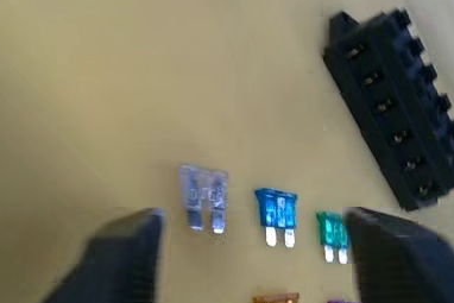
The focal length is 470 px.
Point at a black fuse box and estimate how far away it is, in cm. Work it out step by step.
Location: (379, 71)
Edge pixels: (357, 22), (447, 192)
Size in pixels = √((447 − 357)² + (192 − 22)²) = 192 px
Actual size ≈ 9.4 cm
Distance = focal length × actual size / size in pixels = 470 × 9.4 / 192 = 23.0 cm
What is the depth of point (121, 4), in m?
0.136
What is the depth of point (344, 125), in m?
0.218
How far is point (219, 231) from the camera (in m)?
0.136
